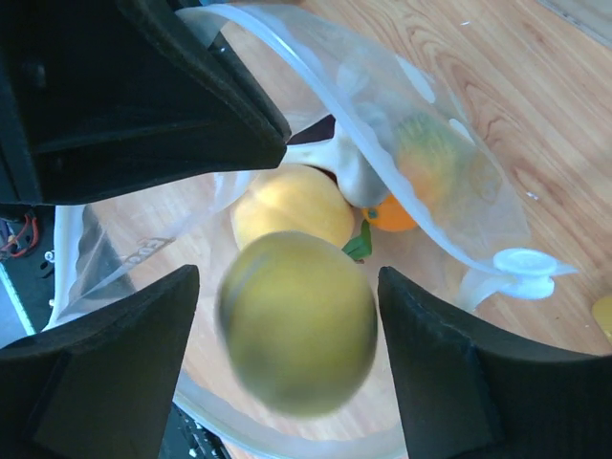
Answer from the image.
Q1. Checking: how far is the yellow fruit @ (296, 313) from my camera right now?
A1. 12.6 cm

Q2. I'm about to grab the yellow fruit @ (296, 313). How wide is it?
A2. 5.5 cm

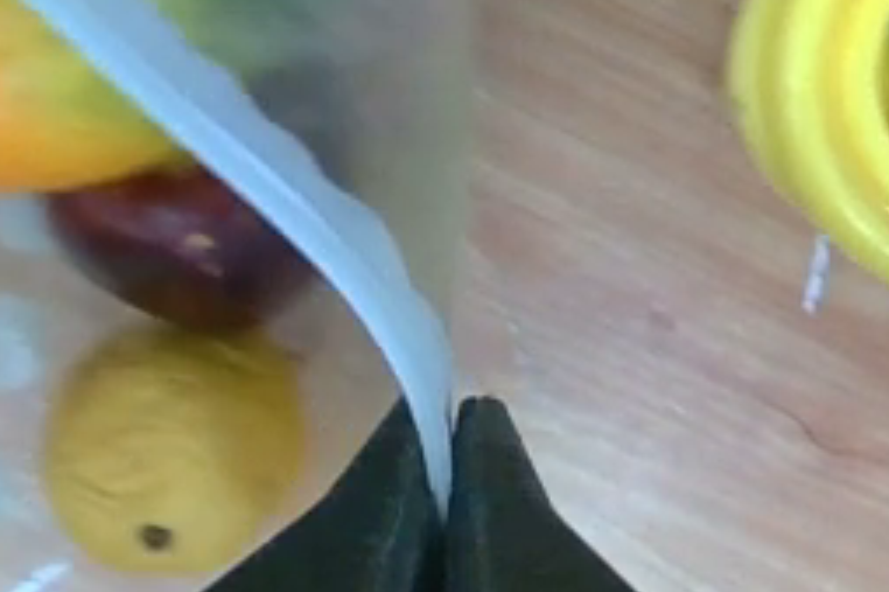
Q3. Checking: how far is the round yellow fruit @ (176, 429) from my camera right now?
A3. 30.1 cm

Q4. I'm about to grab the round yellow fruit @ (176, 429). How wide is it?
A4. 5.7 cm

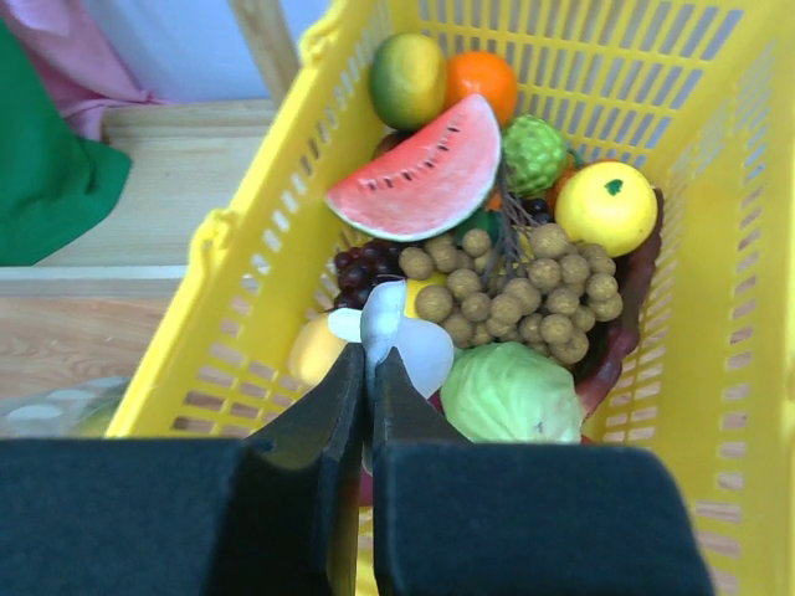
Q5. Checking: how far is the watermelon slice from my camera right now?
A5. 37.4 cm

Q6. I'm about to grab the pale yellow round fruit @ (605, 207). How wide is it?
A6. 7.8 cm

